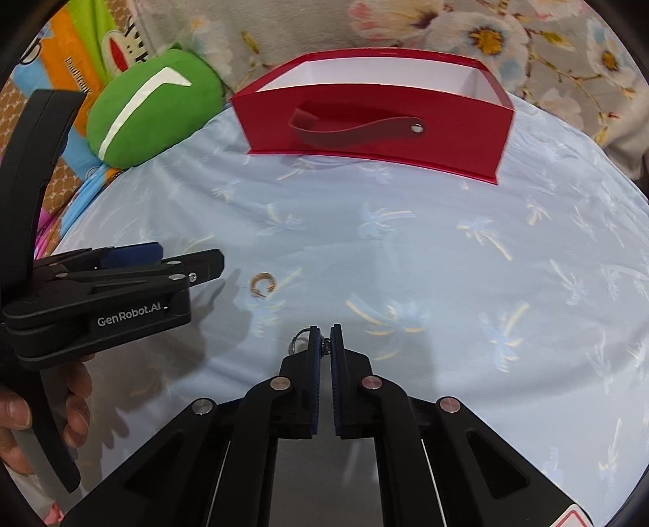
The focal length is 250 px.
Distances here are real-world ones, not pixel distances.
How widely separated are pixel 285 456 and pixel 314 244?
0.147m

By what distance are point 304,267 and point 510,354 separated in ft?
0.503

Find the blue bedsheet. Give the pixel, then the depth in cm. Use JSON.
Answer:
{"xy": [405, 251], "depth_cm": 17.8}

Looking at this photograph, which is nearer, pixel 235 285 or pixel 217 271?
pixel 217 271

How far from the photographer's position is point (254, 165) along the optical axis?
11.37 inches

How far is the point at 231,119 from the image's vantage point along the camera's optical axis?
391 millimetres

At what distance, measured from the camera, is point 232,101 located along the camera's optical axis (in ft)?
0.808

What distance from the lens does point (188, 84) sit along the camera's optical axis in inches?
15.11

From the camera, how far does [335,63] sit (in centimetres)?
35.1

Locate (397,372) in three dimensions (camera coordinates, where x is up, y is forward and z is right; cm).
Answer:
(-5.5, 12.7, 3.9)

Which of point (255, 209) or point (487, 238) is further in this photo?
point (255, 209)

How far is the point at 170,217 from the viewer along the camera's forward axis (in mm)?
248

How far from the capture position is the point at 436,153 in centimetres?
22.6

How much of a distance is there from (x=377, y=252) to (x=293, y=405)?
13.2 cm

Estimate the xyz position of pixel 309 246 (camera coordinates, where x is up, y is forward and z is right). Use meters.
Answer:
(0.020, 0.191, -0.012)

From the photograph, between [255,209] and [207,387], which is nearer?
[207,387]

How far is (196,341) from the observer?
151 mm

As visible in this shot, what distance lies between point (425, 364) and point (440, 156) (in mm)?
213
